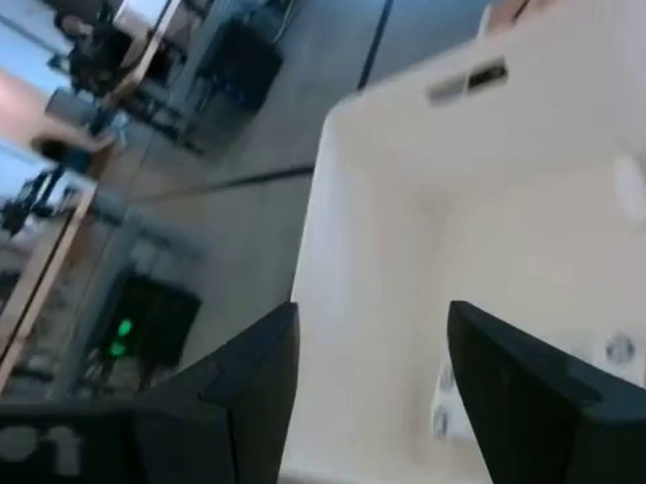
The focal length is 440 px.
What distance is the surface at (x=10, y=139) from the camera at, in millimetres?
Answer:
4862
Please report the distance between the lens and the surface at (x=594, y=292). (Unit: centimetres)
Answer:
42.9
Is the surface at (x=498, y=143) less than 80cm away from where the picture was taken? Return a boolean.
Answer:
True
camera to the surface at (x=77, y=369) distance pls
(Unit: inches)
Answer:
96.2
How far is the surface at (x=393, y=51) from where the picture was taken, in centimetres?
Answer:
243.9
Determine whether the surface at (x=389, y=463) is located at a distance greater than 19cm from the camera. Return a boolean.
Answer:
True
